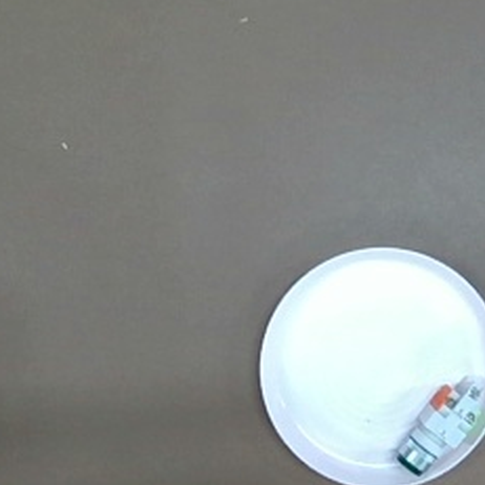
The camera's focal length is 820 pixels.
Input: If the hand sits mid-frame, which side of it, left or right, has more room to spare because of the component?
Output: Left
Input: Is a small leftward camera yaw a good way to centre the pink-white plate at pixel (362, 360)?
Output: No
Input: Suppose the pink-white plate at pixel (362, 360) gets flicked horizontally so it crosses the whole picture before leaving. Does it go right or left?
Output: Left
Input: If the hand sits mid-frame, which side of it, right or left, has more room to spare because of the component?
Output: Left
